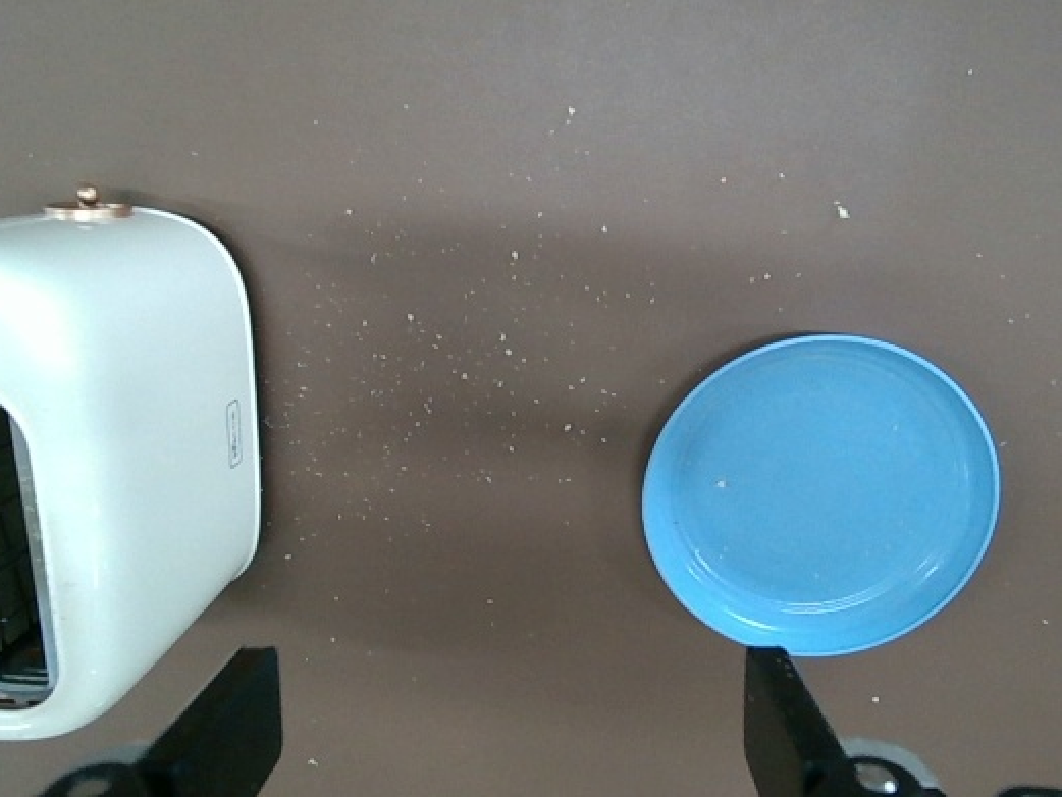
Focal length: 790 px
Operator: Suppose a robot must pull the toaster, not push it, so it lines up with the image centre. Which side of the toaster should the gripper hold, right or left?
Robot: right
Operator: If you swept your gaze across the photo from one side edge to the other, which edge, right or left, should you start from to reach the toaster as late as possible?
Robot: right
